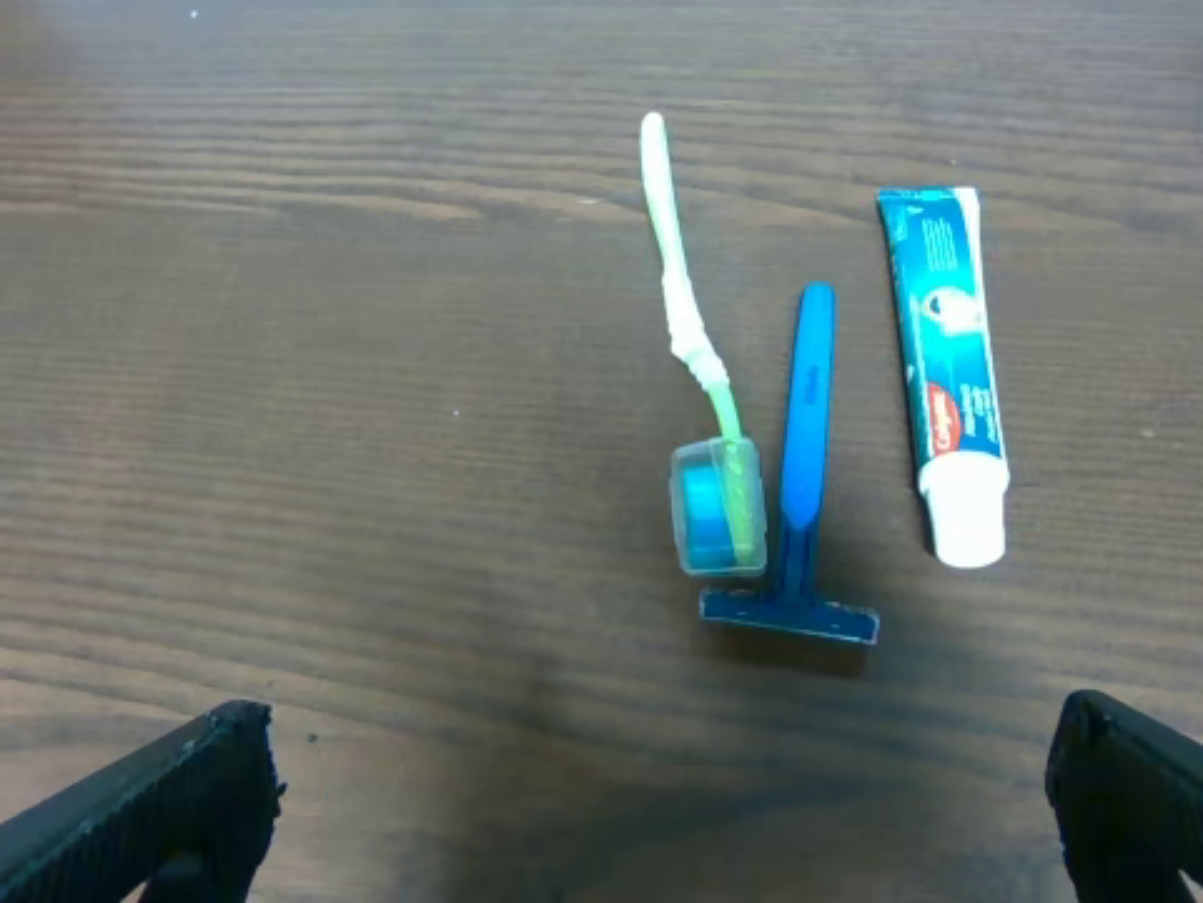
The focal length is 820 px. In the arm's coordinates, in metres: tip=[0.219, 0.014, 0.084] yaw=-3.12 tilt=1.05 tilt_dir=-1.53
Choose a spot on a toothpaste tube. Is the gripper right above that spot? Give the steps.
Toothpaste tube: at (931, 214)
Going straight down, the gripper lands at: (655, 860)
Error right in the picture ~ 0.088 m
Error up in the picture ~ 0.180 m
Picture right, in the arm's axes = (cos(yaw), sin(yaw)) = (cos(-3.12), sin(-3.12)) = (-1.000, -0.022)
Picture up, in the arm's axes = (-sin(yaw), cos(yaw)) = (0.022, -1.000)
Move = error right * picture right + error up * picture up = 0.088 * (-1.000, -0.022) + 0.180 * (0.022, -1.000) = (-0.084, -0.182) m
Goal = tip + move = (0.219, 0.014) + (-0.084, -0.182) = (0.135, -0.168) m
Length of the move = sqrt((-0.084)**2 + (-0.182)**2) = 0.200 m
Lined up (within 0.02 m)? 0.200 >= 0.02, so no
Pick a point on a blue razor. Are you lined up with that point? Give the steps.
Blue razor: at (785, 610)
Going straight down, the gripper lands at: (655, 860)
Error right in the picture ~ 0.032 m
Error up in the picture ~ 0.052 m
Picture right, in the arm's axes = (cos(yaw), sin(yaw)) = (cos(-3.12), sin(-3.12)) = (-1.000, -0.022)
Picture up, in the arm's axes = (-sin(yaw), cos(yaw)) = (0.022, -1.000)
Move = error right * picture right + error up * picture up = 0.032 * (-1.000, -0.022) + 0.052 * (0.022, -1.000) = (-0.031, -0.053) m
Goal = tip + move = (0.219, 0.014) + (-0.031, -0.053) = (0.188, -0.039) m
Length of the move = sqrt((-0.031)**2 + (-0.053)**2) = 0.061 m
Lined up (within 0.02 m)? 0.061 >= 0.02, so no
